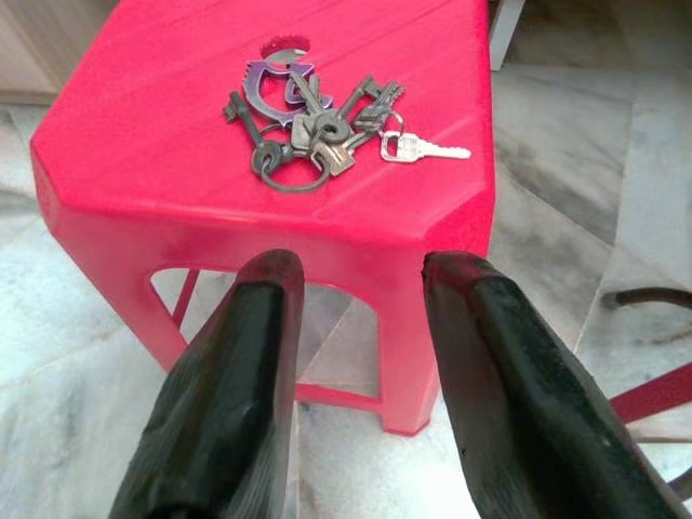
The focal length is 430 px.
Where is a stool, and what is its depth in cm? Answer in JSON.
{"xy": [147, 188], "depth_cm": 22.0}
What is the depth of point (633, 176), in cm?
77.9
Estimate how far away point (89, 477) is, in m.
0.555
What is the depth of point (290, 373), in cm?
7.3
